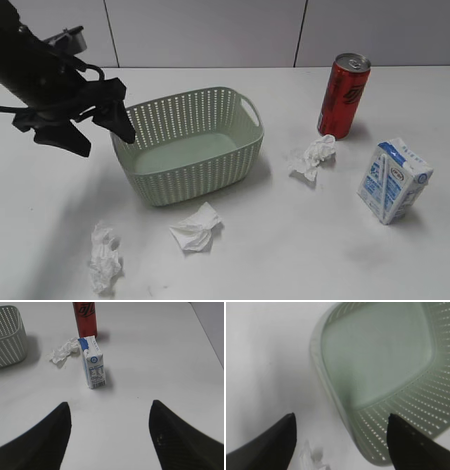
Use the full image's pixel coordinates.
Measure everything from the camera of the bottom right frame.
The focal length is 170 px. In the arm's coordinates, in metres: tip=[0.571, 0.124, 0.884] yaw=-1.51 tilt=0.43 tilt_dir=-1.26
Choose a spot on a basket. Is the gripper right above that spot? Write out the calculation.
Basket: pixel (376, 365)
Going straight down, the gripper lands at: (308, 389)
Offset right in the image ~ 0.100 m
Offset up in the image ~ 0.023 m
Image right, in the arm's axes = (cos(yaw), sin(yaw)) = (cos(-1.51), sin(-1.51)) = (0.061, -0.998)
Image up, in the arm's axes = (-sin(yaw), cos(yaw)) = (0.998, 0.061)
Move = offset right * image right + offset up * image up = 0.100 * (0.061, -0.998) + 0.023 * (0.998, 0.061) = (0.029, -0.098) m
Target = tip + move = (0.571, 0.124) + (0.029, -0.098) = (0.600, 0.026) m
Distance to move = sqrt(0.029**2 + (-0.098)**2) = 0.102 m
Lined up (within 0.02 m)? 0.102 >= 0.02, so no
